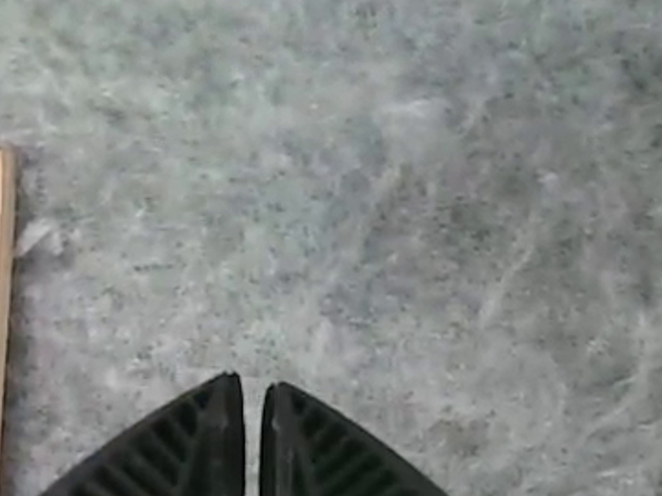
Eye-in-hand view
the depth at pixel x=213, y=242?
6.7 in.
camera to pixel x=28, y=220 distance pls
6.6 in.
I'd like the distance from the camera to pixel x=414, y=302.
6.8 in.
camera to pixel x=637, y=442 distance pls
6.9 in.
